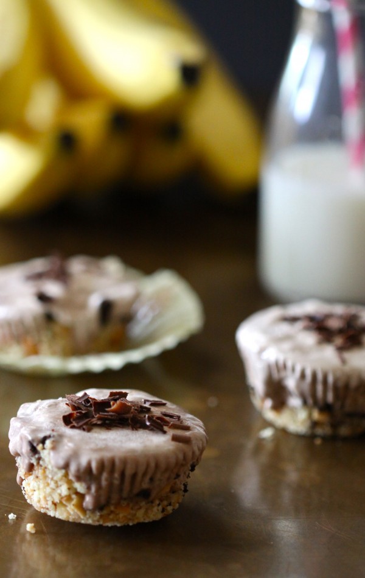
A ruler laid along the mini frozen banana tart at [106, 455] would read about 2.6in.
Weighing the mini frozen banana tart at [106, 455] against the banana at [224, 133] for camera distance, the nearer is the mini frozen banana tart.
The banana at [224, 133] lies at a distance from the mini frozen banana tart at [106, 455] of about 16.3in.
